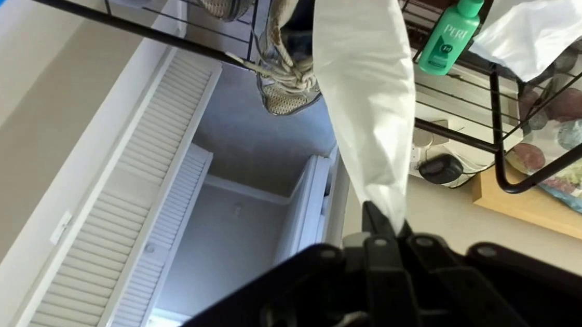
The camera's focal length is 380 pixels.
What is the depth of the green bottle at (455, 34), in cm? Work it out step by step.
True size ≈ 4.2 cm
Opposite edges: (436, 23), (468, 43)
Apparent size = sqrt((468 - 436)^2 + (43 - 23)^2) = 38 px
Depth = focal length * true size / apparent size = 380 * 4.2 / 38 = 42.0 cm
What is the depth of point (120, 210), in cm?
154.6
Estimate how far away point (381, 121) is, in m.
0.16
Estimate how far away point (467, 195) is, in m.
1.47
